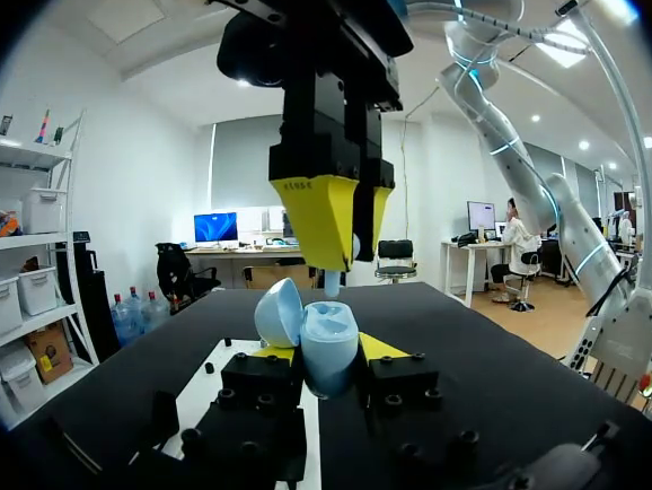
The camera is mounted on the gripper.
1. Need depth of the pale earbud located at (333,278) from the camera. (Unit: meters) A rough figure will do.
About 0.11 m.
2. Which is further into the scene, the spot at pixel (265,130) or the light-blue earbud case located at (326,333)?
The spot at pixel (265,130).
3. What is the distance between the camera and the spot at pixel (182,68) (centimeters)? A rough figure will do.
About 143 cm.
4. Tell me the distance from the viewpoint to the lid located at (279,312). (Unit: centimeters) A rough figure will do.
About 9 cm.
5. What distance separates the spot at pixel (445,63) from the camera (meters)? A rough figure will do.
About 1.54 m.
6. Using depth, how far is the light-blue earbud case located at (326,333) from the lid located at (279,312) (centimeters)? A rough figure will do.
About 2 cm.
